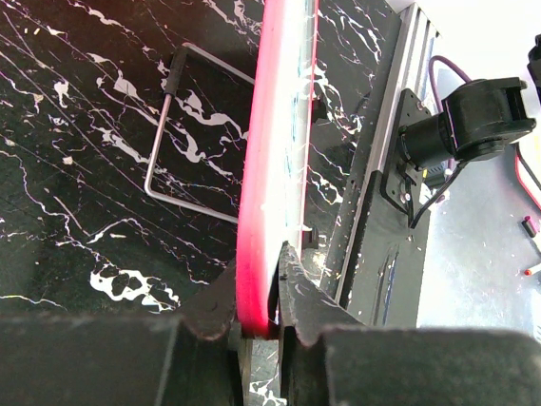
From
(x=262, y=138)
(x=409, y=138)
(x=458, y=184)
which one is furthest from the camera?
(x=458, y=184)

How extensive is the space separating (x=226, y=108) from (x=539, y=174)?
2.505 feet

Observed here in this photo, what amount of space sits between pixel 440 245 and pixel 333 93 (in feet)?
0.876

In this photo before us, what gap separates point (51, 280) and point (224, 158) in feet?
0.571

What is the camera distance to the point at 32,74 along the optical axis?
10.41 inches

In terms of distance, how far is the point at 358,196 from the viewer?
1.530 ft

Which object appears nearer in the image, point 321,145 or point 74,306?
point 74,306

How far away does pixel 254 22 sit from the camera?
411mm

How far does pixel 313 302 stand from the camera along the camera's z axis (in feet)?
0.293

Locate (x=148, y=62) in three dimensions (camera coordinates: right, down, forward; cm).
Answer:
(-10.6, -12.3, 32.2)

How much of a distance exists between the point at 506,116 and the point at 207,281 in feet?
1.187

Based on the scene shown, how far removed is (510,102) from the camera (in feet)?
1.337

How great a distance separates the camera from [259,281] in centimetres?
8.3

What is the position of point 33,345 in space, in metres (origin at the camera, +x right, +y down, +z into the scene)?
(-0.021, 0.013, 0.033)

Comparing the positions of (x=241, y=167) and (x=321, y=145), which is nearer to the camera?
(x=241, y=167)

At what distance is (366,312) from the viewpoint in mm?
413

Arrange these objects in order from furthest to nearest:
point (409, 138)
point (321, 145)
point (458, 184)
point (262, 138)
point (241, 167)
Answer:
point (458, 184)
point (409, 138)
point (321, 145)
point (241, 167)
point (262, 138)

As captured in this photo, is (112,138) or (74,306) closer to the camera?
(74,306)

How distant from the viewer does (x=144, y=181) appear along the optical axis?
296 mm

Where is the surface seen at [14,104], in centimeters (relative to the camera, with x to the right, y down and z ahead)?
(-17.7, -6.9, 25.4)

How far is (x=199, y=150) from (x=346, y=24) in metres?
0.325

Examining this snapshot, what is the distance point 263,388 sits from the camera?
318 mm

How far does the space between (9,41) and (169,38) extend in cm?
12.8
